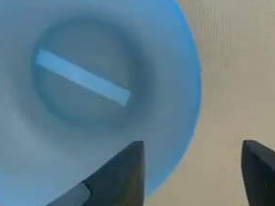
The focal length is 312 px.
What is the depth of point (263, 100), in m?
0.241
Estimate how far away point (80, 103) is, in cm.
24.8
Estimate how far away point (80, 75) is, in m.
0.243
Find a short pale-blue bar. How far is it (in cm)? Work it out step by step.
Location: (81, 78)
Endpoints: (37, 55), (127, 99)
Size in pixels = sqrt((127 - 37)^2 + (99 - 55)^2) = 100 px
True size ≈ 7.7 cm
Distance from the camera = focal length * true size / size in pixels = 312 * 7.7 / 100 = 24.0 cm
